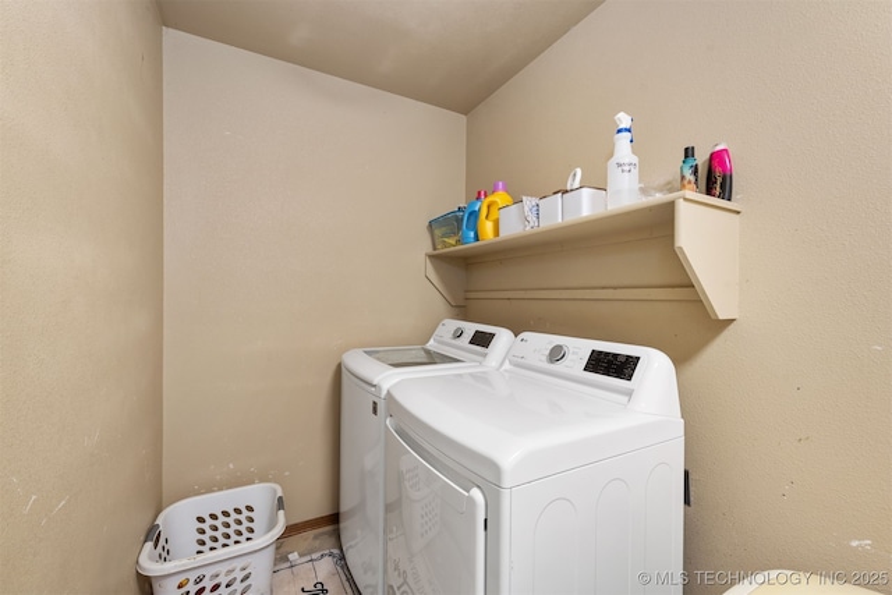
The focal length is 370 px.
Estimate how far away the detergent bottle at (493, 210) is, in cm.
177.1
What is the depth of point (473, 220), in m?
1.912
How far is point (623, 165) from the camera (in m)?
1.200
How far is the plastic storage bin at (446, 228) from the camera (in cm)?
211.7
